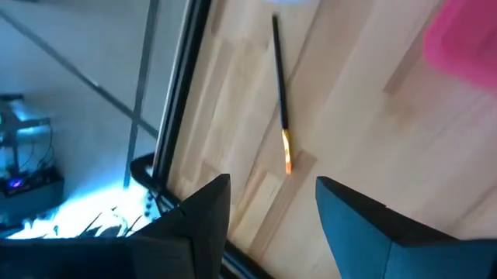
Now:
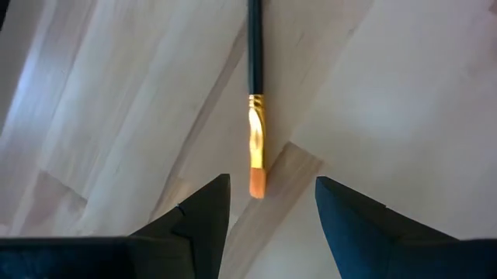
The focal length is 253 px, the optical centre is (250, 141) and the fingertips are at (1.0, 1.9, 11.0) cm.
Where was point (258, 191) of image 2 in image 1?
[288, 170]
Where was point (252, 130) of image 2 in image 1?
[284, 147]
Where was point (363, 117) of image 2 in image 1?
[332, 139]
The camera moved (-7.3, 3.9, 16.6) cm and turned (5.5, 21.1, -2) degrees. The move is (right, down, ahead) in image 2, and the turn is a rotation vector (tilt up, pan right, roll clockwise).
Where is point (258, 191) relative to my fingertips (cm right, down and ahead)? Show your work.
In image 1: (288, 170)
Lens distortion: small
Without the rotation = (288, 170) rotated by (-5.5, -21.1, 2) degrees = (192, 195)
Parallax in x = 192 − 258 = -66 px
Pixels from centre = 192 − 250 = -58 px
Depth = (focal length × move right − pixels from centre × move ahead) ÷ parallax = (253 × (-7.3) − (-58) × 16.6) ÷ (-66) = (-1846.9 − (-962.8)) ÷ (-66) = -884.1 ÷ (-66) = 13.4 cm
Right of the camera = (x − centre x) × depth ÷ focal length = (258 − 250) × 13.4 ÷ 253 = 0.4 cm
Down from the camera = (y − centre y) × depth ÷ focal length = (191 − 141) × 13.4 ÷ 253 = 2.6 cm
From the fingertips = (right, down, depth) − fingertips = (0.4, 2.6, 13.4) − (1.0, 1.9, 11.0) = (-0.6, 0.7, 2.4) cm
Would the fingertips close on that exact spot? no
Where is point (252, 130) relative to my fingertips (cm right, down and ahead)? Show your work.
In image 1: (284, 147)
Lens distortion: small
Without the rotation = (284, 147) rotated by (-5.5, -21.1, 2) degrees = (189, 172)
Parallax in x = 189 − 252 = -63 px
Pixels from centre = 189 − 250 = -61 px
Depth = (focal length × move right − pixels from centre × move ahead) ÷ parallax = (253 × (-7.3) − (-61) × 16.6) ÷ (-63) = (-1846.9 − (-1012.6)) ÷ (-63) = -834.3 ÷ (-63) = 13.2 cm
Right of the camera = (x − centre x) × depth ÷ focal length = (252 − 250) × 13.2 ÷ 253 = 0.1 cm
Down from the camera = (y − centre y) × depth ÷ focal length = (130 − 141) × 13.2 ÷ 253 = -0.6 cm
From the fingertips = (right, down, depth) − fingertips = (0.1, -0.6, 13.2) − (1.0, 1.9, 11.0) = (-0.9, -2.5, 2.2) cm
Would the fingertips close on that exact spot? no
